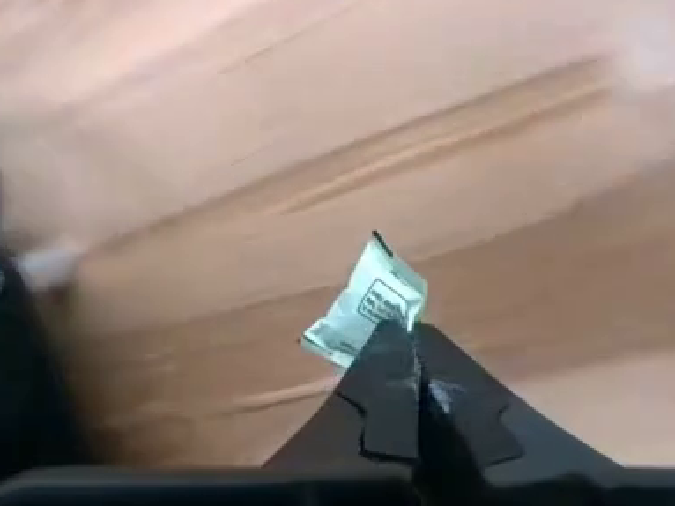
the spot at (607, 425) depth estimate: 13.1 cm
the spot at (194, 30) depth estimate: 14.3 cm
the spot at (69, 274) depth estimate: 16.5 cm
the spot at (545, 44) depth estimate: 12.2 cm
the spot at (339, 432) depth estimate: 6.5 cm
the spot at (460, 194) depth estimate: 13.2 cm
